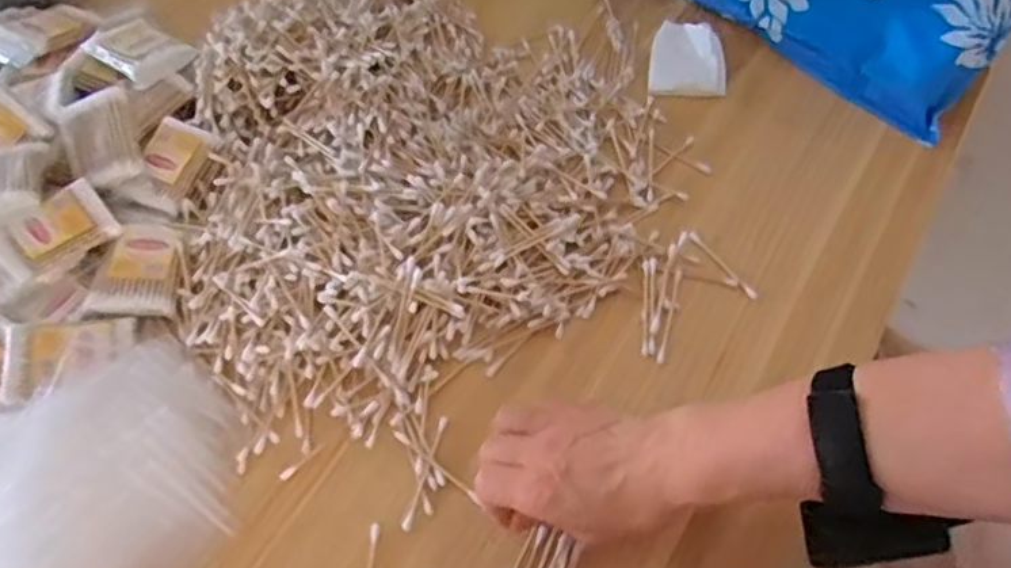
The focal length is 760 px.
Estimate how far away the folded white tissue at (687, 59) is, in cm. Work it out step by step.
Opposite edges: (649, 60), (726, 60)
Real size ≈ 6.6 cm
Apparent size = 726 − 649 = 77 px
Depth = focal length × real size ÷ apparent size = 760 × 6.6 ÷ 77 = 65.1 cm
